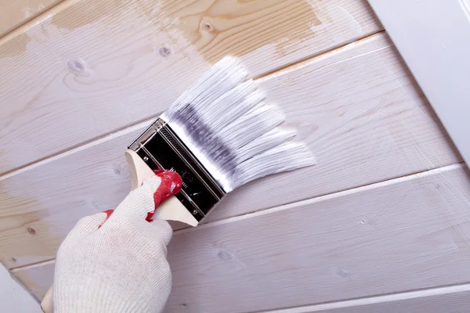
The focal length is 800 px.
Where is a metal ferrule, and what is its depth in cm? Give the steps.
Location: (181, 163)
Endpoints: (146, 130), (213, 206)
Apparent span = sqrt((213 - 146)**2 + (206 - 130)**2) = 101 px
Real span ~ 9.8 cm
Distance = focal length * real span / apparent span = 800 * 9.8 / 101 = 77.6 cm
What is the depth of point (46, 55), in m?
0.782
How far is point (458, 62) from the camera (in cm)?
67.5
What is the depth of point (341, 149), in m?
0.754
